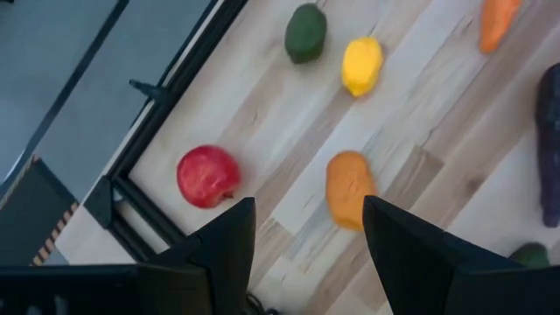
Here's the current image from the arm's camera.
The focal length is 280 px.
Q: Picture this frame reflected across its horizontal center line. On which side of the red apple, left or right, does the orange at [350, 187] land?
A: right
Q: In a mirror-image copy of this picture, where would the orange at [350, 187] be relative to the red apple: right or left?
A: left
